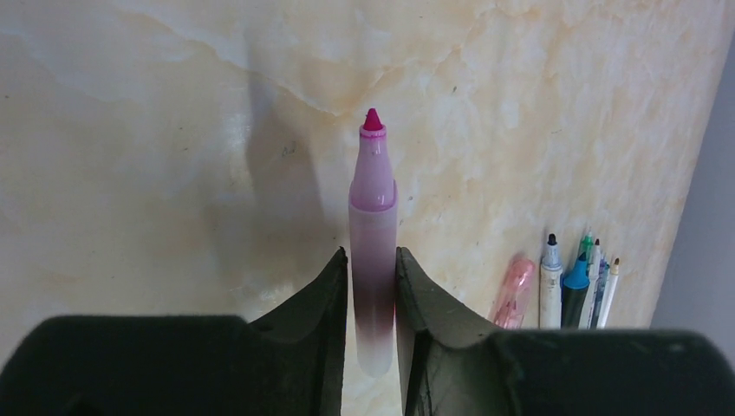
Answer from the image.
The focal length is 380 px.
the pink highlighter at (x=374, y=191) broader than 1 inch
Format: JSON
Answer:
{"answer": false}
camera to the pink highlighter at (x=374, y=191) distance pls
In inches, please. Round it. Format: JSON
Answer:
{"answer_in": 4}
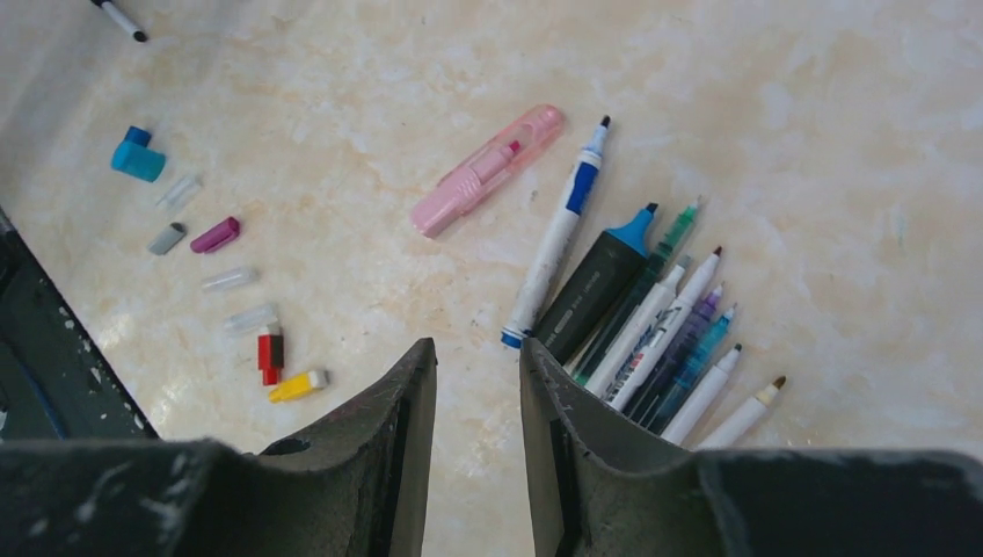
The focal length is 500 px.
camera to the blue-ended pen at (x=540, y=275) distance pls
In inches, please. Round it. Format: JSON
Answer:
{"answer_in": 11}
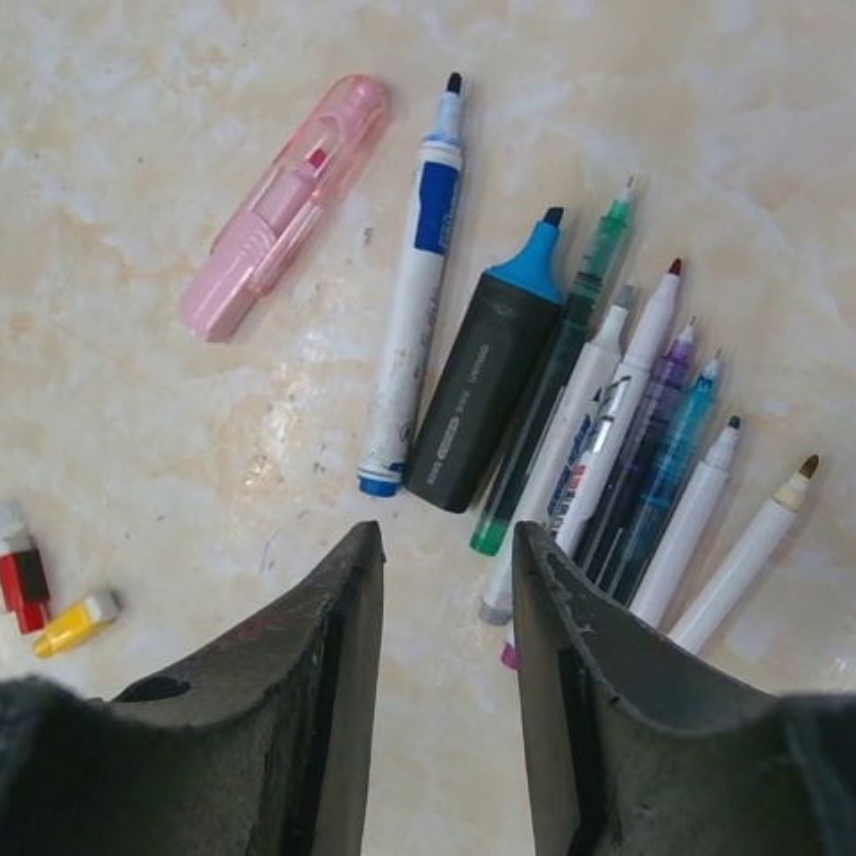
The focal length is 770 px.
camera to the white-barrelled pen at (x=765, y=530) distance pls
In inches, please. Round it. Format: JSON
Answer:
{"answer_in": 9}
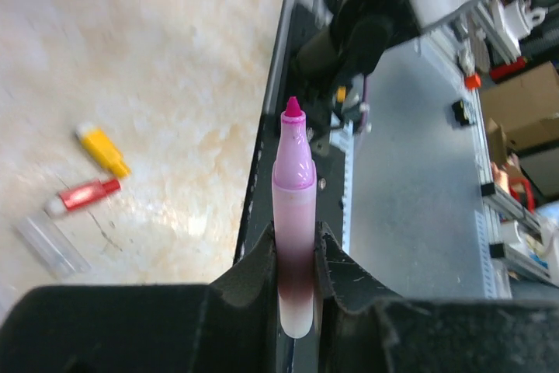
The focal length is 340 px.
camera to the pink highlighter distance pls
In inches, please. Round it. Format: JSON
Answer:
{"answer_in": 4}
